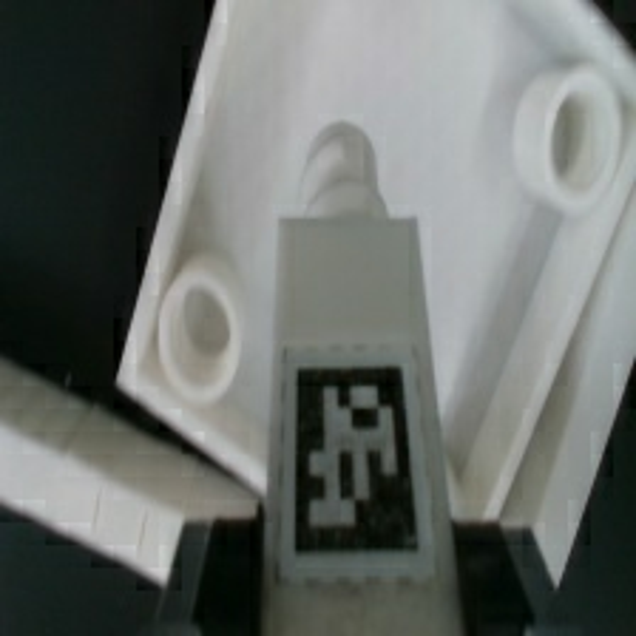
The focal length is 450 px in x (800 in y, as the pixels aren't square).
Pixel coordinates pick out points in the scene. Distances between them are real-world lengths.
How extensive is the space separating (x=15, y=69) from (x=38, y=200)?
3.2 centimetres

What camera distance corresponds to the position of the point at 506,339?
0.22 m

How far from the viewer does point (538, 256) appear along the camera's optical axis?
218 millimetres

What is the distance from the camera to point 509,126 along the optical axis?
20.8cm

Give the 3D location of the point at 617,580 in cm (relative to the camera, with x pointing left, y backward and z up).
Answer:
(-16.3, -24.8, -8.3)

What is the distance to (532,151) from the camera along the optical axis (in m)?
0.20

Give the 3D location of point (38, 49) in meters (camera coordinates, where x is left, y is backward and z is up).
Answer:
(0.121, -0.191, 0.063)

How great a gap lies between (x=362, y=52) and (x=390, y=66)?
1.3 centimetres

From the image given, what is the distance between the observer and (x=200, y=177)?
0.20 metres

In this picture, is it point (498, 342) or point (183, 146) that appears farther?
point (498, 342)

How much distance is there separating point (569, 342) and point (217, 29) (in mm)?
181

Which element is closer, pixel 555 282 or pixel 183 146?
pixel 183 146

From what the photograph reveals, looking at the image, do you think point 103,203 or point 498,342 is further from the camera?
point 498,342

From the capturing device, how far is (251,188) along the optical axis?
0.668 ft

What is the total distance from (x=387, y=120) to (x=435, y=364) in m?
0.07

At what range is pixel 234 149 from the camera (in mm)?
201

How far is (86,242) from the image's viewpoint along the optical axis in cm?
20.4

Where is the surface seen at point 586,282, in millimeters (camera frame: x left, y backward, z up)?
(-123, -210, 8)

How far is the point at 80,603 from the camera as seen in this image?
228 mm

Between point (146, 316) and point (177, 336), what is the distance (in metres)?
0.01

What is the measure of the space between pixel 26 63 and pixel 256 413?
0.13 m
